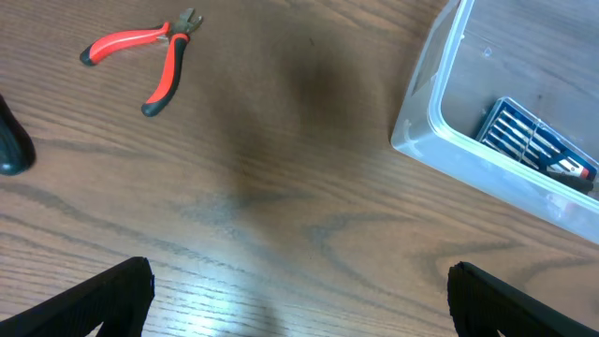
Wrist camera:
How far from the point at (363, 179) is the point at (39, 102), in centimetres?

~29.4 centimetres

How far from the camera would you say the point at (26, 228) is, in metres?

Somewhere near 0.244 metres.

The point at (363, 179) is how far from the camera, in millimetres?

290 millimetres or so.

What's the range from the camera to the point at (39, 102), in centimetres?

Looks like 26.0 centimetres.

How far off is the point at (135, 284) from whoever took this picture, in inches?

That's 3.4 inches.

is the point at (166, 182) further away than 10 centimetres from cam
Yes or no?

yes

